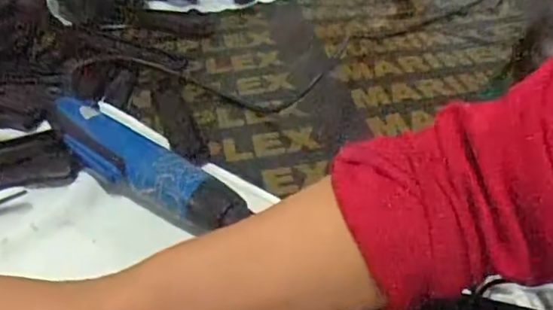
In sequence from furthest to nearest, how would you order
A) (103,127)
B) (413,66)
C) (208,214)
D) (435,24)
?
(435,24) → (413,66) → (103,127) → (208,214)

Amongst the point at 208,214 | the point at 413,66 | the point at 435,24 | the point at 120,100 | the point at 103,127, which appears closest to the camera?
the point at 208,214

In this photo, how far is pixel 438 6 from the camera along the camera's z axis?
0.720 metres

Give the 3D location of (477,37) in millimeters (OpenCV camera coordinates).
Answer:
(232, -136, 649)

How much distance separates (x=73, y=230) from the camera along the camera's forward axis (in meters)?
0.416

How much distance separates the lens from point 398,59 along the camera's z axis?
0.619 meters

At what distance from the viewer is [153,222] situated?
42.3cm

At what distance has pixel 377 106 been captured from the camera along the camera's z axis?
0.550 meters

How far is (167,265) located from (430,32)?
503mm

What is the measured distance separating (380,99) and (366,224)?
0.939 feet

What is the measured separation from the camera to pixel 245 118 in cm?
53.8

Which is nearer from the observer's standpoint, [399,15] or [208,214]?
[208,214]

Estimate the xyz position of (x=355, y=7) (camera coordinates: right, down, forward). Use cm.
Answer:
(10.4, -19.3, 73.2)

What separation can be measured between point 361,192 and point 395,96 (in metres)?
0.282

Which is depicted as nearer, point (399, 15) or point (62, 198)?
point (62, 198)

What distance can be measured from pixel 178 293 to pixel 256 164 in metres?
0.222

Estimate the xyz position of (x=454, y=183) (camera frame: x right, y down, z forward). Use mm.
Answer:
(94, 15, 296)

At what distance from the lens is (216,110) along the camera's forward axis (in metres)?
0.546

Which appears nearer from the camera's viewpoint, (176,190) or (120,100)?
(176,190)

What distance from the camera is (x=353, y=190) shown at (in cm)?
30.2

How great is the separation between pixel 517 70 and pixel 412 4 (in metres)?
0.189

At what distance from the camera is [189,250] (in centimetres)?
27.7

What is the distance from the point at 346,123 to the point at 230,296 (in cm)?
28.8
